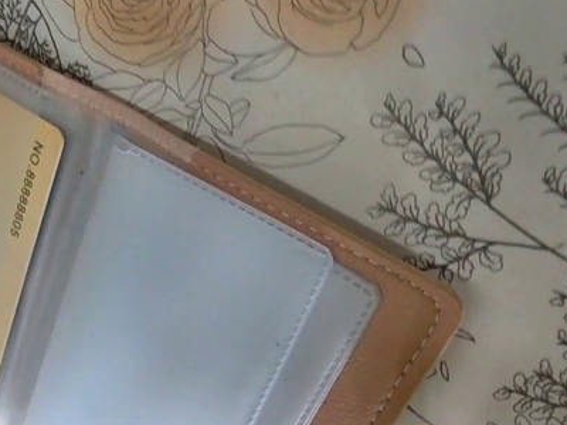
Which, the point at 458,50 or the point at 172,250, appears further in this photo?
the point at 172,250

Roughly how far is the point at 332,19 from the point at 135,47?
43 millimetres

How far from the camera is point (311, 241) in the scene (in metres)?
0.110

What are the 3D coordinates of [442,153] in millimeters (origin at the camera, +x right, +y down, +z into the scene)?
(28, -10, 102)

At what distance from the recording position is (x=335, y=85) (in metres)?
0.107

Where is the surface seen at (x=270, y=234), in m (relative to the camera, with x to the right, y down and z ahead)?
(-0.003, 0.005, 0.113)

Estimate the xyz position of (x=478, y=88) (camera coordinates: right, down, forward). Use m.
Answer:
(0.033, -0.021, 0.099)

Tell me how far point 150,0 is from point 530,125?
0.078m

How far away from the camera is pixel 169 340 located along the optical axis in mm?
124

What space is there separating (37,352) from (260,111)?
87mm

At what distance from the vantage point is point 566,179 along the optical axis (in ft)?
0.315

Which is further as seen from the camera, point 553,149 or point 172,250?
point 172,250

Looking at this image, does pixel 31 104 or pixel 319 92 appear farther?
pixel 31 104

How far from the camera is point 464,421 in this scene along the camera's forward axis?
10.6 cm

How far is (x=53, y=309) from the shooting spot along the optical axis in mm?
135

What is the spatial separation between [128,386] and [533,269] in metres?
0.092

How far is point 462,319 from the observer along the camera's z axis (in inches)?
4.10

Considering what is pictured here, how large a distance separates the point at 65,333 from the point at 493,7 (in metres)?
0.116

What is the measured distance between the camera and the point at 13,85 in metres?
0.129

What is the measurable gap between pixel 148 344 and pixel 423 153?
0.074m

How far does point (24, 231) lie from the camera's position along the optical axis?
133 mm
